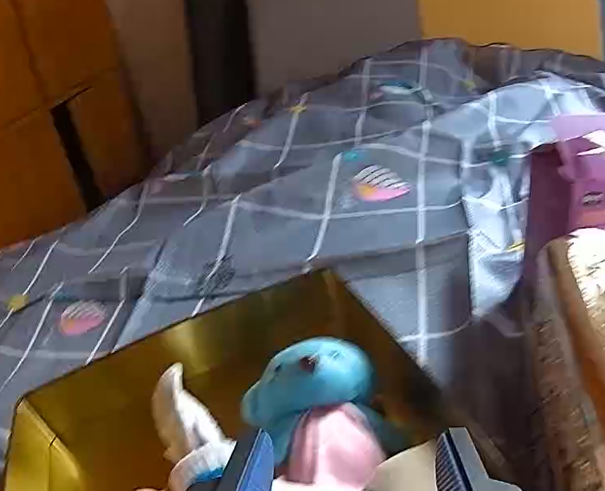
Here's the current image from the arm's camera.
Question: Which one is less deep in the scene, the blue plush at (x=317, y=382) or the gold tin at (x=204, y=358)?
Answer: The blue plush, I think.

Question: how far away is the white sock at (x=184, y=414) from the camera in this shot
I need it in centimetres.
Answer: It's roughly 28.2 cm from the lens.

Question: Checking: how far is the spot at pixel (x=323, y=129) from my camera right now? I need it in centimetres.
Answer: Close to 73.9 cm.

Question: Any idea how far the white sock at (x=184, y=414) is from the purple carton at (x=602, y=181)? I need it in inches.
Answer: It's about 12.1 in.

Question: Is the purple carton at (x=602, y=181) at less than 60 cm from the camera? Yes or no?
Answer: yes

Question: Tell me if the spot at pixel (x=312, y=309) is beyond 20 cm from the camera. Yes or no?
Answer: yes

